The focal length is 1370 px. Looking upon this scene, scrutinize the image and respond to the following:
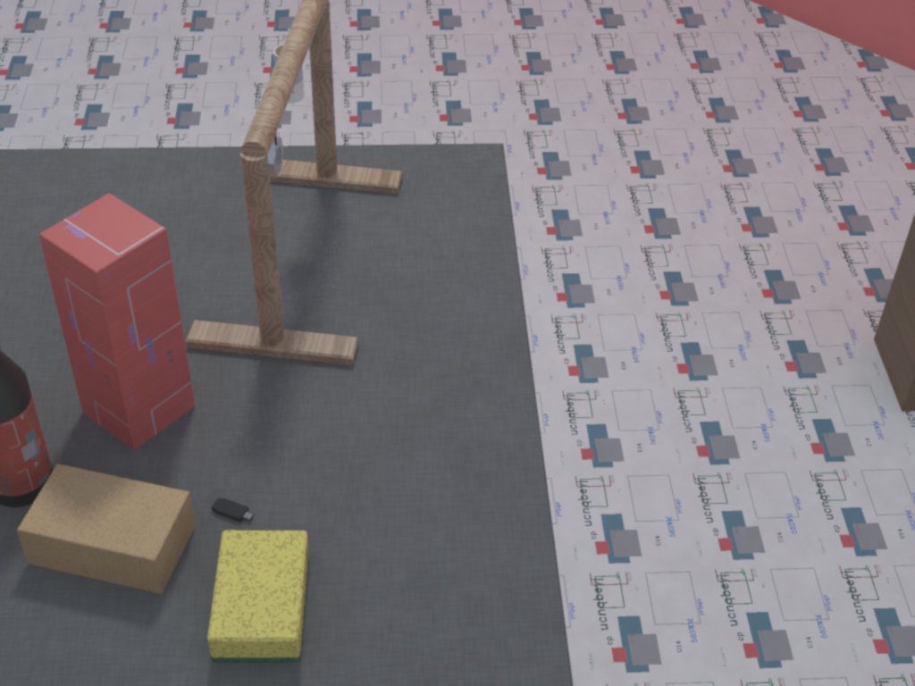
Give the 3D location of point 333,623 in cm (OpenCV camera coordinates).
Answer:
(-9.8, 22.1, 108.1)

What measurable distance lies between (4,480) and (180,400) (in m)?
0.168

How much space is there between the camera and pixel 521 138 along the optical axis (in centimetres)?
309.7

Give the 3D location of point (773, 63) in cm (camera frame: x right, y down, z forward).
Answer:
(77.3, -68.3, 334.6)

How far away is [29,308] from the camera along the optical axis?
1.334m

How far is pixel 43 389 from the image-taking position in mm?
1256

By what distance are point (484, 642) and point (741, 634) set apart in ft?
3.886

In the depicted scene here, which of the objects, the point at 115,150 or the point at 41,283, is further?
the point at 115,150

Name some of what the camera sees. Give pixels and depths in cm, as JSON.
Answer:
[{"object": "box", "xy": [120, 318], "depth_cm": 110.8}]

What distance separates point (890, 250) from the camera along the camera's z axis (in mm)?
2843

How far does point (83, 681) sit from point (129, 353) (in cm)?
26.8

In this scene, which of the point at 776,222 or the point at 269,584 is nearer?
the point at 269,584

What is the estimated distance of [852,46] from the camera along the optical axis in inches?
134.40

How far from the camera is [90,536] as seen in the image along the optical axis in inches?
42.55

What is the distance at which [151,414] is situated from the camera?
3.936ft

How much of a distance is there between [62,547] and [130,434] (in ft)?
0.449

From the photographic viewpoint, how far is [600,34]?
134.87 inches

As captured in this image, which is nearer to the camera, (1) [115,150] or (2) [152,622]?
(2) [152,622]
